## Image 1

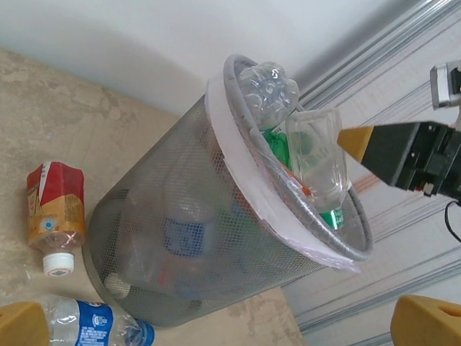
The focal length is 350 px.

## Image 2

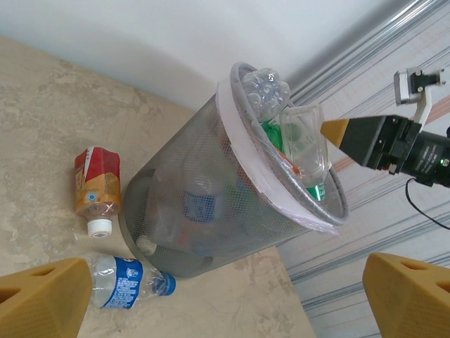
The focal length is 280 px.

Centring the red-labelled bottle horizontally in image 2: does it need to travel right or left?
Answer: right
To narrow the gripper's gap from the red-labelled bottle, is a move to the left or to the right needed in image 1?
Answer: left
